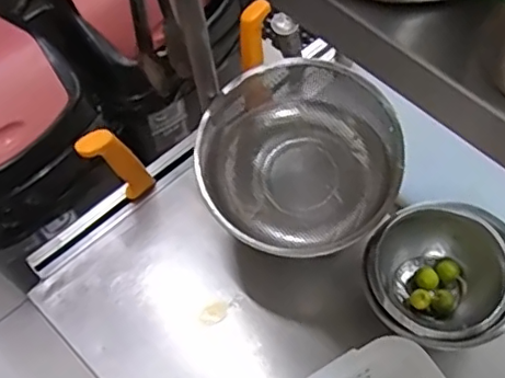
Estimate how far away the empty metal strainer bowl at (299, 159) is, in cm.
69.2
